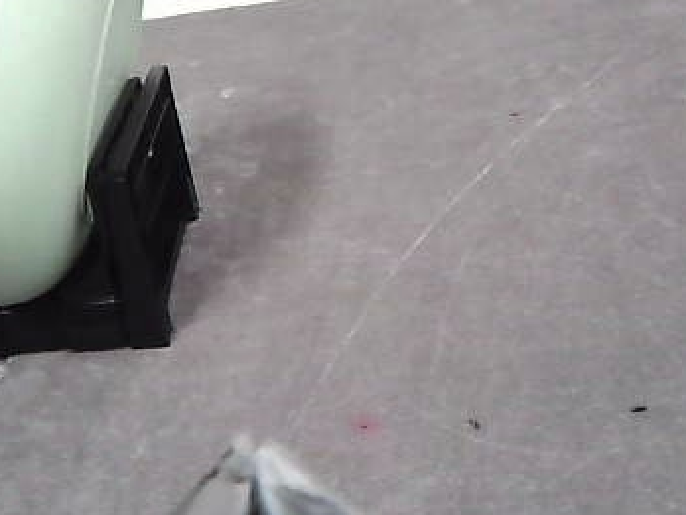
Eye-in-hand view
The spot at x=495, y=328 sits 34.9 cm from the camera.
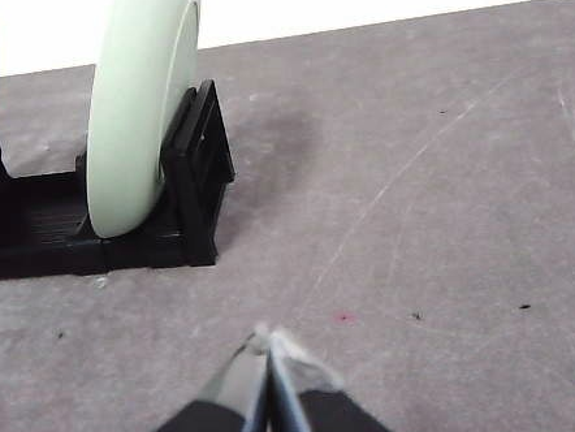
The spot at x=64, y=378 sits 29.9 cm from the camera.
